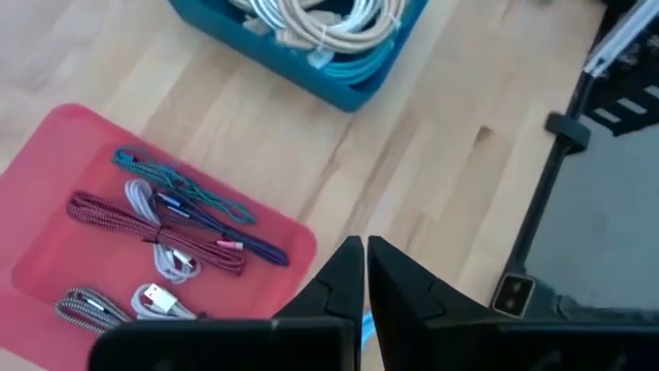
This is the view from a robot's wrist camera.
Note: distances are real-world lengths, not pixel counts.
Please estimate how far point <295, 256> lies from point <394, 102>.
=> 208 mm.
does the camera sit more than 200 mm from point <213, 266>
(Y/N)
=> Y.
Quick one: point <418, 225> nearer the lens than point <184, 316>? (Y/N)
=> N.
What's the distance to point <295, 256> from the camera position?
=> 344 mm.
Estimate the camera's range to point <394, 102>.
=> 389 mm.
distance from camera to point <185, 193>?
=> 326 mm.
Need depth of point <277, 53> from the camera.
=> 322 mm.
